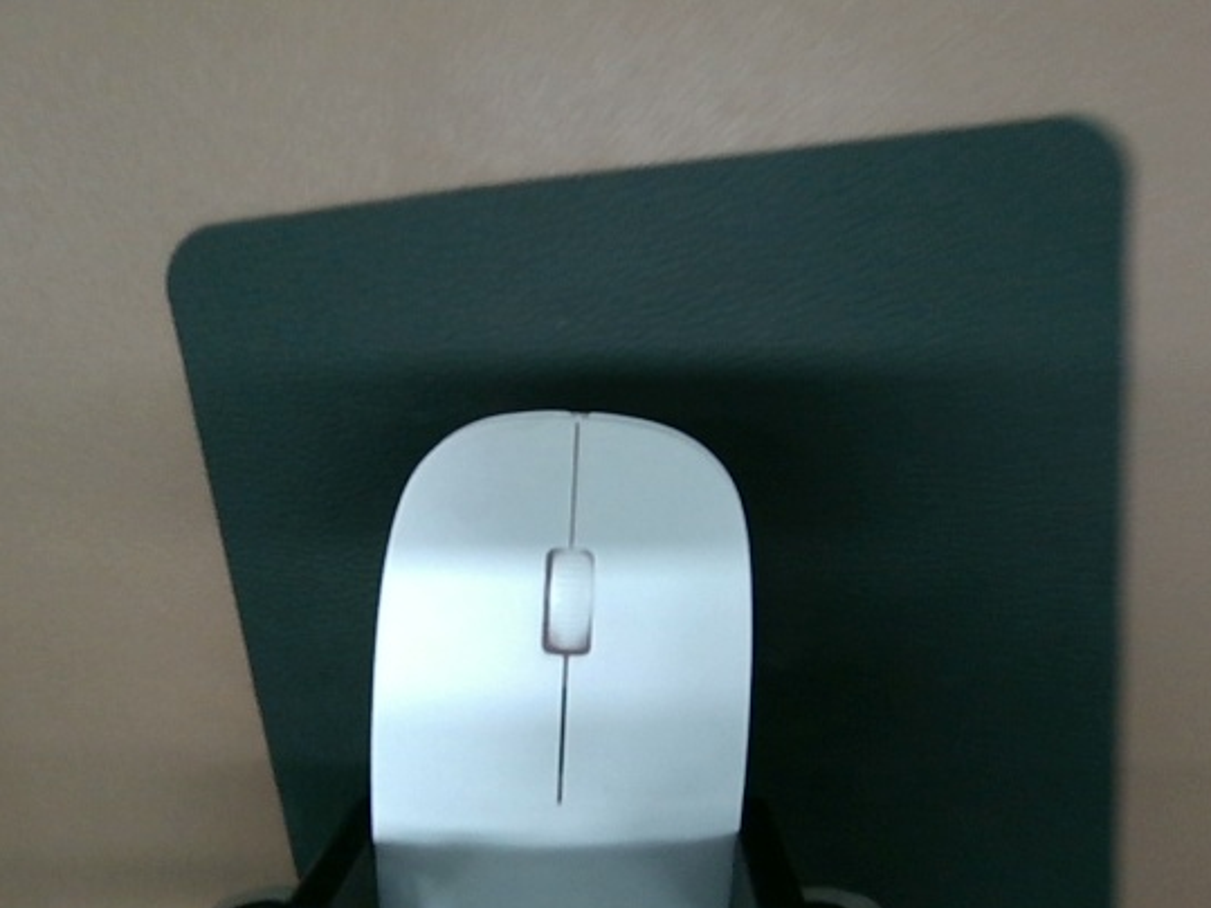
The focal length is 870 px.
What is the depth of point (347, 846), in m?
0.138
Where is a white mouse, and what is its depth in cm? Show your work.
Location: (565, 670)
Opposite edges: (371, 720), (746, 733)
Apparent span = √((746 − 371)² + (733 − 720)²) = 375 px
Physical span ≈ 6.0 cm
Depth = focal length × physical span / apparent span = 870 × 6.0 / 375 = 13.9 cm
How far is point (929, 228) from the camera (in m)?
0.145
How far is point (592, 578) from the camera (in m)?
0.137
